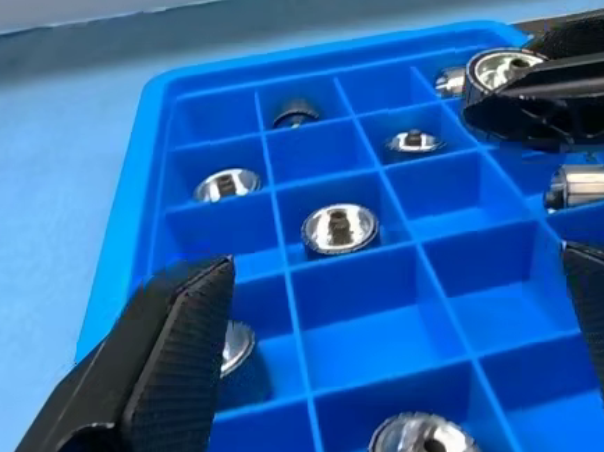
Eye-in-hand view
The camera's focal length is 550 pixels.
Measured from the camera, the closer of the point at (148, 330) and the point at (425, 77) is the point at (148, 330).
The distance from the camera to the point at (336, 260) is 221 mm.
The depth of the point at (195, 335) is 83 mm.
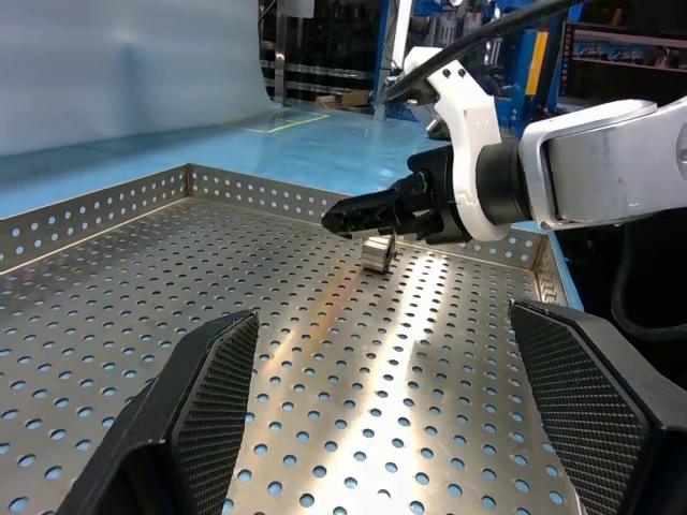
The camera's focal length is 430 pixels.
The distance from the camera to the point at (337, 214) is 330 mm.
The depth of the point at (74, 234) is 378 mm.
